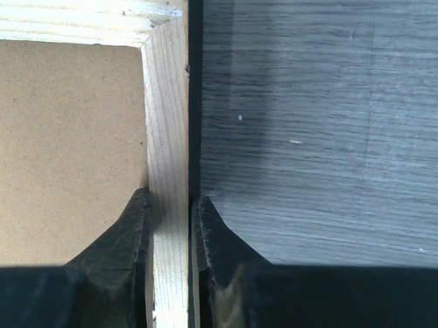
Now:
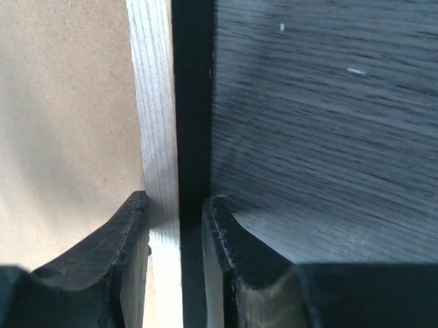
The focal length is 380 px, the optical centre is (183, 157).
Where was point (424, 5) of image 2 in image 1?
[333, 99]
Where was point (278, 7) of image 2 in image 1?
[236, 104]
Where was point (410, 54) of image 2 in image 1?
[329, 128]
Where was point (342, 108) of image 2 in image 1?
[289, 167]
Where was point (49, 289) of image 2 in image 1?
on the gripper
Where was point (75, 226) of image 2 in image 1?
hidden
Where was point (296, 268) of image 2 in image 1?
on the gripper
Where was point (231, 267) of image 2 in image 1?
on the gripper
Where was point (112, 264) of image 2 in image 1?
on the gripper
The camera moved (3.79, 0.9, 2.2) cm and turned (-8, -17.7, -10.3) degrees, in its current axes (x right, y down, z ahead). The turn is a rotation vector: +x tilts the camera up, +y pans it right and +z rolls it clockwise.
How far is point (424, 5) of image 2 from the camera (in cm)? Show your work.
Match in image 1: (333, 99)
Lens distortion: small
With the camera's turn undone = (333, 99) rotated by (8, 17.7, 10.3) degrees = (517, 72)
Disparity in x = 517 - 424 = 93 px
Pixels from centre = 517 - 183 = 334 px
Depth = (focal length * move right - pixels from centre * move ahead) / disparity = (380 * 3.79 - 334 * 2.2) / 93 = (1440.2 - 734.8) / 93 = 705.4 / 93 = 7.6 cm
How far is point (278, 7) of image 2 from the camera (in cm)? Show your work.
Match in image 1: (236, 104)
Lens distortion: small
With the camera's turn undone = (236, 104) rotated by (8, 17.7, 10.3) degrees = (384, 63)
Disparity in x = 384 - 278 = 106 px
Pixels from centre = 384 - 183 = 201 px
Depth = (focal length * move right - pixels from centre * move ahead) / disparity = (380 * 3.79 - 201 * 2.2) / 106 = (1440.2 - 442.2) / 106 = 998 / 106 = 9.4 cm
